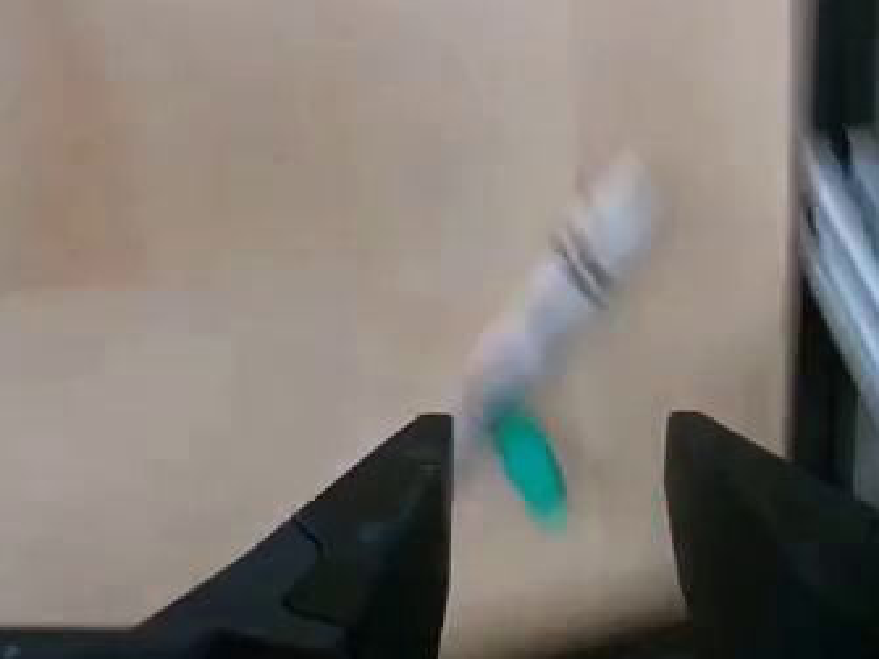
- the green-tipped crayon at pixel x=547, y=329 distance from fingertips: 2.8 inches
